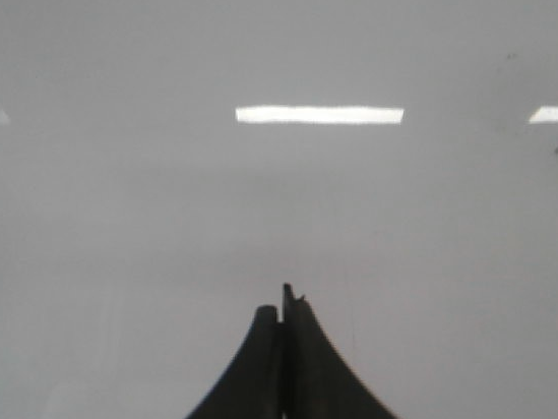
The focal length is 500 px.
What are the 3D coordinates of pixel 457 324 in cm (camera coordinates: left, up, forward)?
(-15.0, -9.7, 42.5)

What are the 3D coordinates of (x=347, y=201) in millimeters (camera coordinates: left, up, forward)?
(-56, 6, 412)

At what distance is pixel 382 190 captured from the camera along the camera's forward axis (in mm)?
411

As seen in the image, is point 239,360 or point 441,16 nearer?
point 239,360

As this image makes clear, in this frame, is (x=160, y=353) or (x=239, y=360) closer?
(x=239, y=360)

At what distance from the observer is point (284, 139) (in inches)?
16.02

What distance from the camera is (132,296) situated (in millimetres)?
422

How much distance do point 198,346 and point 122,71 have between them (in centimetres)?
23.5

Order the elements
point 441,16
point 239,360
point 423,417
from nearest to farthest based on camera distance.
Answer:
point 239,360, point 441,16, point 423,417

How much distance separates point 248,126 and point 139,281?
6.22 inches

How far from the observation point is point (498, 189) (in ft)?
1.349

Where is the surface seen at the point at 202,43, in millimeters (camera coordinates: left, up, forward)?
(61, 132, 398)

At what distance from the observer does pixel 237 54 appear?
0.399 meters

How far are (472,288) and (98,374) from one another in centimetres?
32.4

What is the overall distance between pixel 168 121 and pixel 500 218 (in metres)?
0.283

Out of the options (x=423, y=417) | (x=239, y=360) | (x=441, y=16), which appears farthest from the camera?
(x=423, y=417)

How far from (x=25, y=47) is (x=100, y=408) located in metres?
0.306

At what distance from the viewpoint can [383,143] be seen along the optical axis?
1.336 ft

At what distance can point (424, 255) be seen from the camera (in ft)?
1.370

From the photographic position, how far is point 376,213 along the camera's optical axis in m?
0.413

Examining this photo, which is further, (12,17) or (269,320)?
(12,17)

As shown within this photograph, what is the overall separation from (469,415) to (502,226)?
0.165 m

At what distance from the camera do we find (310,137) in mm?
407
